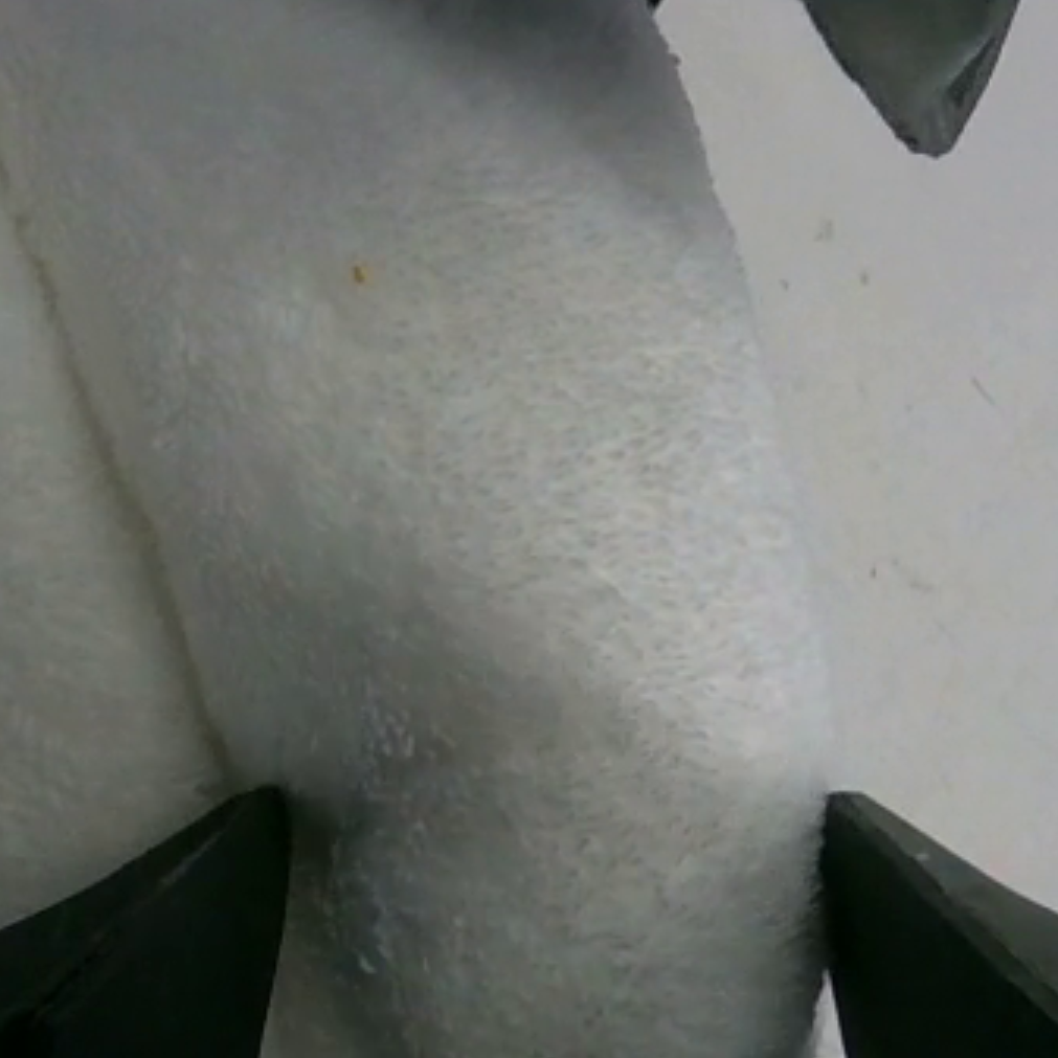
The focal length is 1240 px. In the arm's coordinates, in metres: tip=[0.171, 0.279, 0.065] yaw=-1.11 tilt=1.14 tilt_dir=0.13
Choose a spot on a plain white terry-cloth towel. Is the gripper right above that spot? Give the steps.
Plain white terry-cloth towel: pixel (142, 359)
Going straight down, the gripper lands at: (550, 824)
Offset right in the picture ≈ -0.048 m
Offset up in the picture ≈ 0.052 m
Picture right, in the arm's axes = (cos(yaw), sin(yaw)) = (cos(-1.11), sin(-1.11)) = (0.445, -0.896)
Picture up, in the arm's axes = (-sin(yaw), cos(yaw)) = (0.896, 0.445)
Move = offset right * picture right + offset up * picture up = -0.048 * (0.445, -0.896) + 0.052 * (0.896, 0.445) = (0.025, 0.066) m
Goal = tip + move = (0.171, 0.279) + (0.025, 0.066) = (0.196, 0.345) m
Distance to move = sqrt(0.025^2 + 0.066^2) = 0.071 m
Lined up (within 0.02 m)? 0.071 >= 0.02, so no
